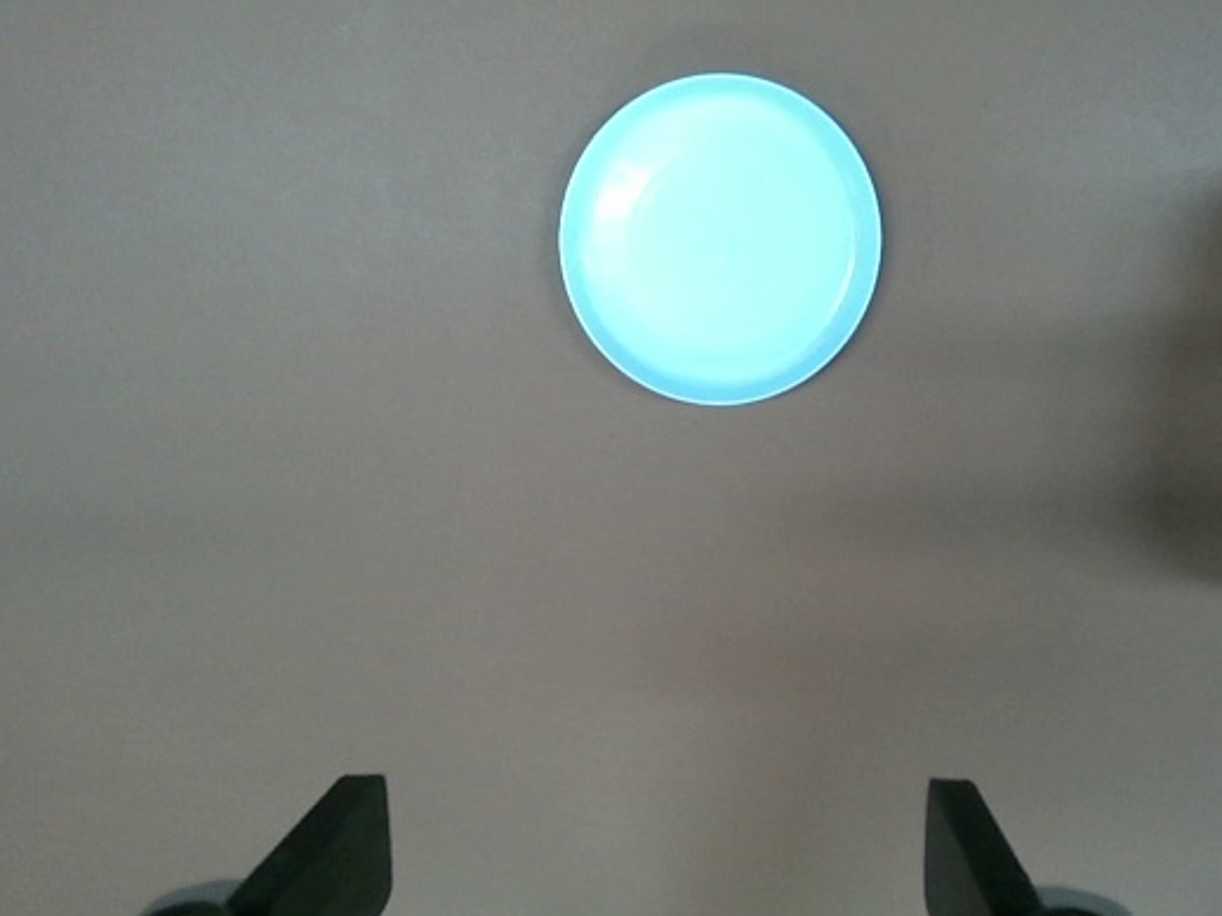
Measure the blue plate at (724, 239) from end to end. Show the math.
Real size ≈ 18.7 cm
Endpoints: (720, 74), (720, 406)
Size in the image = 406 - 74 = 332 px
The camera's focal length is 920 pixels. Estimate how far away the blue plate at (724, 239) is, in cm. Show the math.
Distance = focal length · real size / size in the image = 920 · 18.7 / 332 = 51.8 cm
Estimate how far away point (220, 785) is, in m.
0.644
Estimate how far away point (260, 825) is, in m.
0.652
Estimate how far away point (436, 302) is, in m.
0.556
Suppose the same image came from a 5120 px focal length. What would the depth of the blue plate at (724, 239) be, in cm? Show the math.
Distance = focal length · real size / size in the image = 5120 · 18.7 / 332 = 288.4 cm
